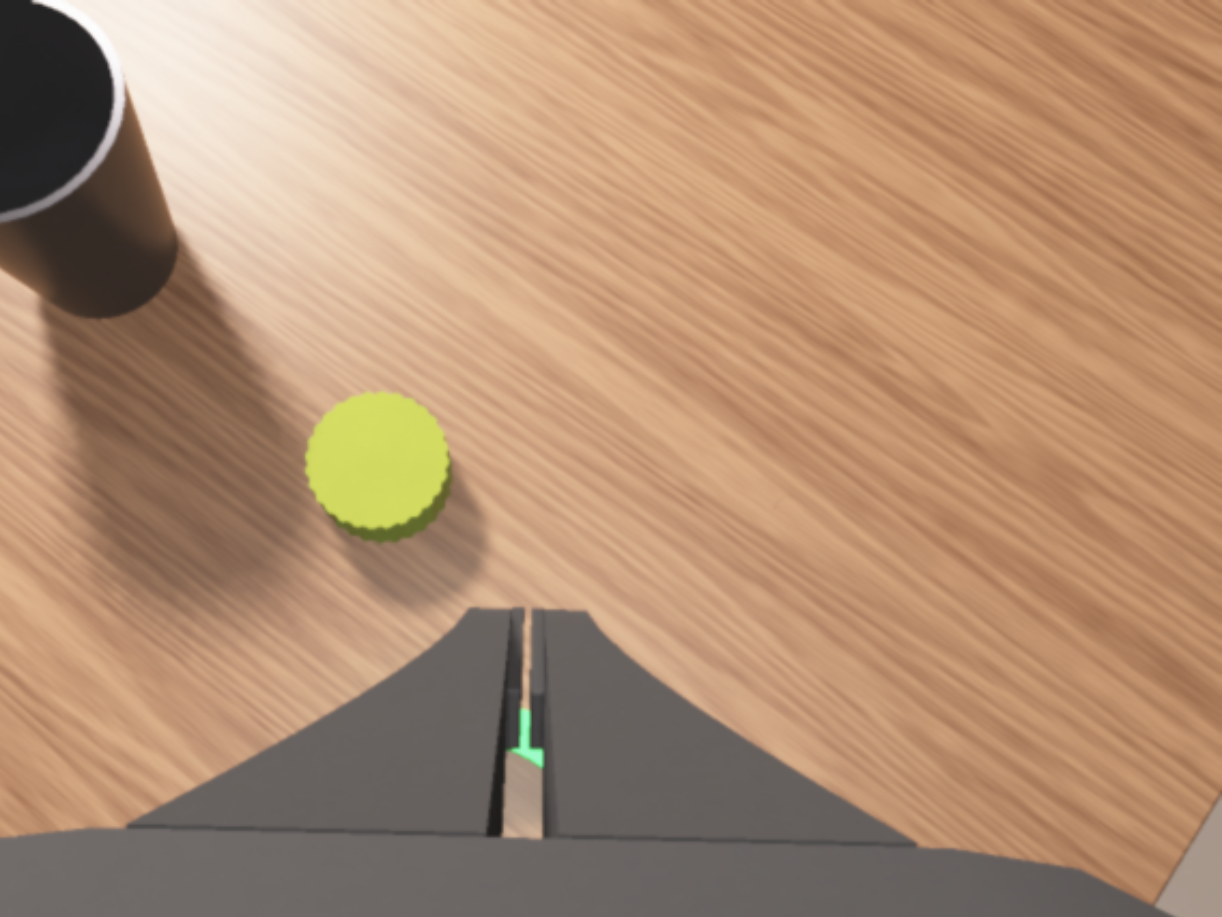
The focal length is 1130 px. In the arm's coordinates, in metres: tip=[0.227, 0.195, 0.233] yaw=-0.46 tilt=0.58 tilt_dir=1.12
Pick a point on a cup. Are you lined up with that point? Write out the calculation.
Cup: at (16, 140)
Going straight down, the gripper lands at: (528, 752)
Gap right in the picture ≈ -0.201 m
Gap up in the picture ≈ 0.222 m
Picture right, in the arm's axes = (cos(yaw), sin(yaw)) = (cos(-0.46), sin(-0.46)) = (0.896, -0.444)
Picture up, in the arm's axes = (-sin(yaw), cos(yaw)) = (0.444, 0.896)
Move = gap right · picture right + gap up · picture up = -0.201 · (0.896, -0.444) + 0.222 · (0.444, 0.896) = (-0.082, 0.288) m
New position = tip + move = (0.227, 0.195) + (-0.082, 0.288) = (0.145, 0.483) m
Length of the move = √((-0.082)² + 0.288²) = 0.299 m
Lined up (within 0.02 m)? 0.299 ≥ 0.02, so no
